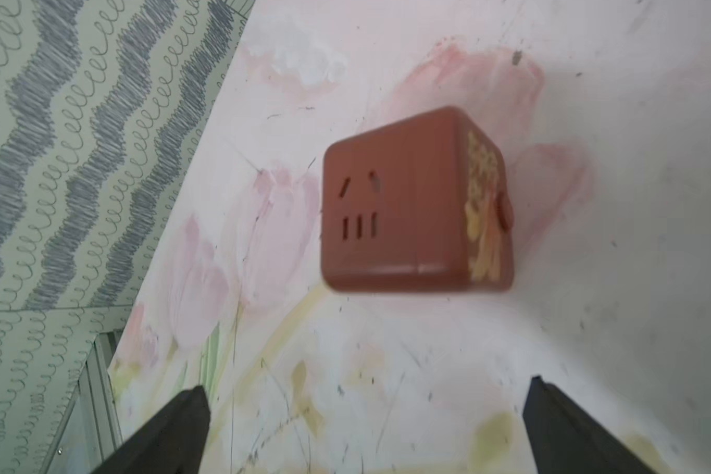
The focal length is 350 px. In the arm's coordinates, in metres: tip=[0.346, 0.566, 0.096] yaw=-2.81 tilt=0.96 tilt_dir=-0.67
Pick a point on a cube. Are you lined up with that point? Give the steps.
Cube: at (408, 204)
Going straight down, the gripper lands at: (465, 377)
Gap right in the image ≈ 0.010 m, ignoring height (the point only appears left of the landing spot because of the viewpoint)
Gap up in the image ≈ 0.055 m
Image right, in the arm's axes = (cos(yaw), sin(yaw)) = (cos(-2.81), sin(-2.81)) = (-0.946, -0.326)
Image up, in the arm's axes = (-sin(yaw), cos(yaw)) = (0.326, -0.946)
Move = gap right × image right + gap up × image up = 0.010 × (-0.946, -0.326) + 0.055 × (0.326, -0.946) = (0.008, -0.055) m
New position = tip + move = (0.346, 0.566) + (0.008, -0.055) = (0.354, 0.511) m
Distance to move = √(0.008² + (-0.055)²) = 0.056 m
Lined up (within 0.02 m)? 0.056 ≥ 0.02, so no
